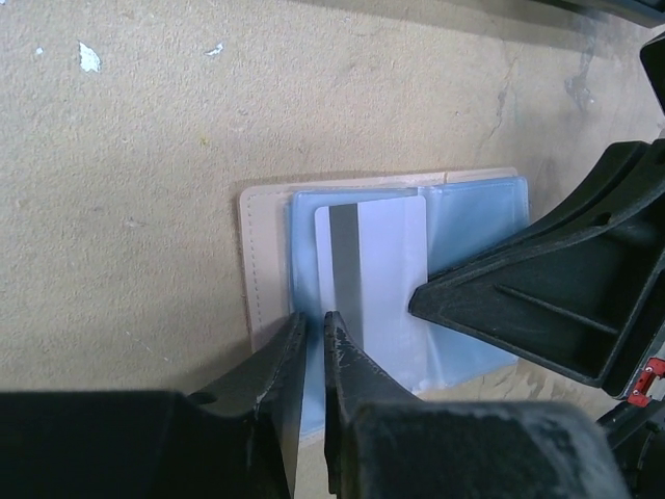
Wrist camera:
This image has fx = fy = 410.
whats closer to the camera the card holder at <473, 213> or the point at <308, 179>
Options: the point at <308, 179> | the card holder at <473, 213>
the point at <308, 179>
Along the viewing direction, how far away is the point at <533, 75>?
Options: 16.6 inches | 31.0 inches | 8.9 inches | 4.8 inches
8.9 inches
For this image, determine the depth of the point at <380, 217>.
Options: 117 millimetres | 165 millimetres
165 millimetres
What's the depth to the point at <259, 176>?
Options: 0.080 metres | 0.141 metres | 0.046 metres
0.141 metres
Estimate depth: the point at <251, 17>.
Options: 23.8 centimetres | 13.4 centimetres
13.4 centimetres
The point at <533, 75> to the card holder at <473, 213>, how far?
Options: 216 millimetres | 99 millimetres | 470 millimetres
99 millimetres
